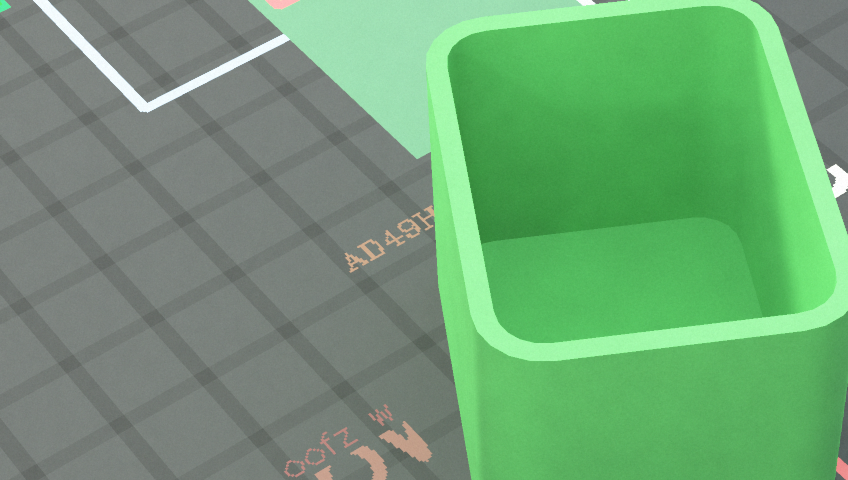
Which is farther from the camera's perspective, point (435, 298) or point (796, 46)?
point (796, 46)

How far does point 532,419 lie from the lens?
0.537m

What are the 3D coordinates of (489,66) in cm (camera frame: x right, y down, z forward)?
(1.6, -4.3, 60.5)

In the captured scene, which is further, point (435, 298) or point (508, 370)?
point (435, 298)

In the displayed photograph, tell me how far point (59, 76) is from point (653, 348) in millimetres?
252

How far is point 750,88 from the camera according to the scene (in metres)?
0.608

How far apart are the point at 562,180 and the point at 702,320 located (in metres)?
0.052

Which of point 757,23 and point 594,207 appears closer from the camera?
point 757,23

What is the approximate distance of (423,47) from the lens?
2.330 feet

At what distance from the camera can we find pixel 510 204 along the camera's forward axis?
2.107ft

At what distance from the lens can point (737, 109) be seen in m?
0.620

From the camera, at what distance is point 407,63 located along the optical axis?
2.316ft

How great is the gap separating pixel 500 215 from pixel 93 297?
11.1 cm

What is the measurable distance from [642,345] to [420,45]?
20.9cm

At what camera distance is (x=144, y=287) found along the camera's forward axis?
650 millimetres

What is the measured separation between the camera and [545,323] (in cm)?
63.1

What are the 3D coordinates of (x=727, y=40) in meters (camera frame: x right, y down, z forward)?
(0.076, -0.050, 0.606)
